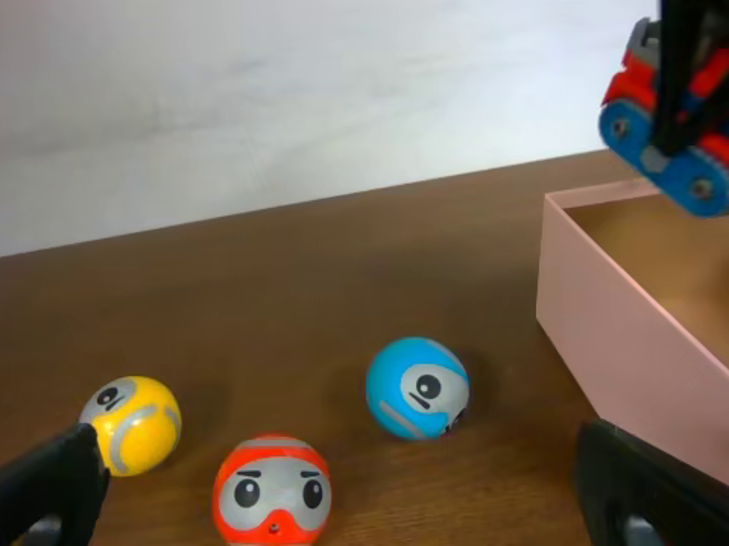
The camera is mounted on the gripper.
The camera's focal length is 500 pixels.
[request] From the camera's view, which side of the yellow ball located at x=131, y=411 should you push, right or left, to slide it toward the blue ball located at x=418, y=384?
[reply] left
[request] Suppose something hits the blue ball located at x=418, y=384 on the side next to the yellow ball located at x=131, y=411. Does the blue ball located at x=418, y=384 move left or right in the image?
[reply] right
[request] If this photo were rotated 180 degrees, would the box located at x=684, y=296 end up left of centre?
[reply] yes
[request] Pushing the box located at x=684, y=296 from its left side in the image, would it travel toward the edge or the middle of the photo?
[reply] the edge
